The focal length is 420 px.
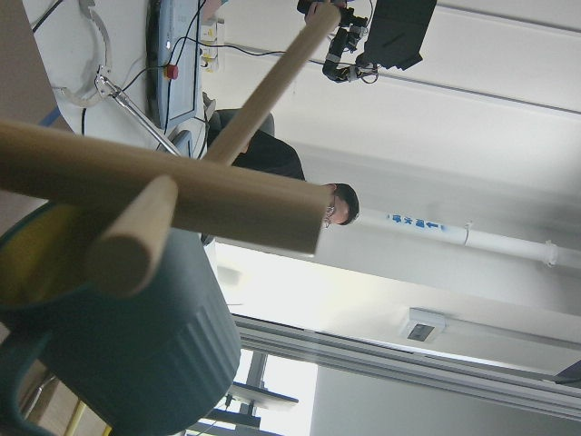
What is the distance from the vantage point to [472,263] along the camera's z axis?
2748 mm

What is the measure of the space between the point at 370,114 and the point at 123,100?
2051 millimetres

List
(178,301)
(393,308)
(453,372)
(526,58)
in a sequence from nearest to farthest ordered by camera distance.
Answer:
(178,301), (453,372), (526,58), (393,308)

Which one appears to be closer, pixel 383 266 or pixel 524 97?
pixel 524 97

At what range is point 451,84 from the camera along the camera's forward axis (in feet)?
7.584

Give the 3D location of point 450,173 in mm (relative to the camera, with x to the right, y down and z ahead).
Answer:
(1051, -312, 2778)

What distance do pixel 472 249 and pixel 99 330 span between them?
2.948 m

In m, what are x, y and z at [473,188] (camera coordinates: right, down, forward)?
(1.224, -0.215, 2.833)

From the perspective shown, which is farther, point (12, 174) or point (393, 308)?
point (393, 308)

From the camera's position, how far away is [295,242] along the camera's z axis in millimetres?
136

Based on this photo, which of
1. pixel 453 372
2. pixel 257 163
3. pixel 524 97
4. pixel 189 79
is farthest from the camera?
pixel 524 97

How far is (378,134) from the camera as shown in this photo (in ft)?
8.770

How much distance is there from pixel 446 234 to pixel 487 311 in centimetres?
58.2

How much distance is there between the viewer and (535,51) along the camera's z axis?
6.842ft

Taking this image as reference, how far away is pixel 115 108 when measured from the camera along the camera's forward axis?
30.07 inches

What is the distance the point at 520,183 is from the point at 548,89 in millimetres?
679

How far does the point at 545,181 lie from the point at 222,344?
117.71 inches

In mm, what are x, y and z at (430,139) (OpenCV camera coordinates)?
(867, -503, 2619)

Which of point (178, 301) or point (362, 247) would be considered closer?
point (178, 301)

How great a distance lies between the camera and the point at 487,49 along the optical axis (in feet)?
6.987

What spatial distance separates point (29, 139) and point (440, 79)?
246.2 cm

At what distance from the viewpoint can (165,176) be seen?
0.448 feet

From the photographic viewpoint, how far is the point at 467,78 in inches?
89.37
